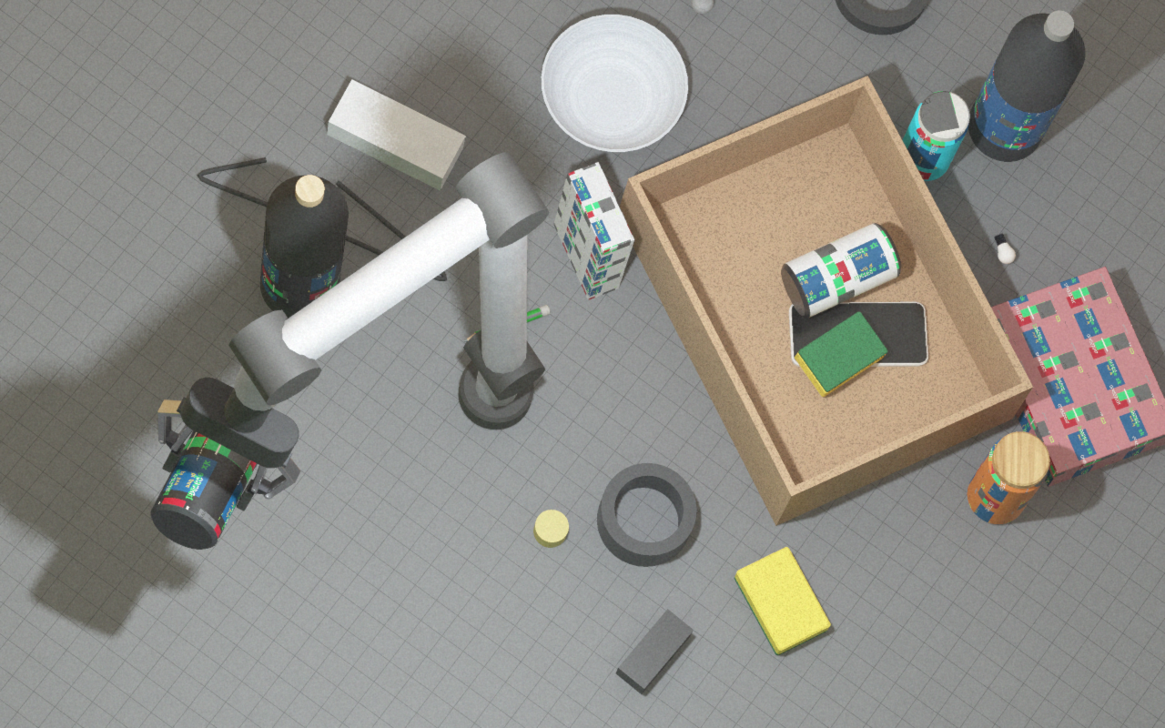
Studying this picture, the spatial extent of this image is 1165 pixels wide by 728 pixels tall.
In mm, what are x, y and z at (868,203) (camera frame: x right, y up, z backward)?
(325, 182, -4926)

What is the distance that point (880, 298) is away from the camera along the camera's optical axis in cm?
489.2

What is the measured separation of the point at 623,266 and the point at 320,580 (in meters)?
0.481

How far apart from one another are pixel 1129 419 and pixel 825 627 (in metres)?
0.418

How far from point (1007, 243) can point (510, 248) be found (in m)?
0.905

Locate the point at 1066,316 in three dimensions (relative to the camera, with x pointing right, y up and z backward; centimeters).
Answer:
(54.1, 5.3, -485.3)

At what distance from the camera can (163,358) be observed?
479.2cm

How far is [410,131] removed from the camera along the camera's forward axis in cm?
485.9

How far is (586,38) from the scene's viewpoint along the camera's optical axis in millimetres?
4928

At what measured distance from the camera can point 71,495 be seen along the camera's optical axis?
4734mm

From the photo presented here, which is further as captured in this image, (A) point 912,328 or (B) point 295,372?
(A) point 912,328

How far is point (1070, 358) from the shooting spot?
4.838 m

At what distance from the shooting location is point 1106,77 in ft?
16.421

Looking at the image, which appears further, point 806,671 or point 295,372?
point 806,671

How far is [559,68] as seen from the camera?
4.918m

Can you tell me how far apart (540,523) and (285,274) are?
1.288ft
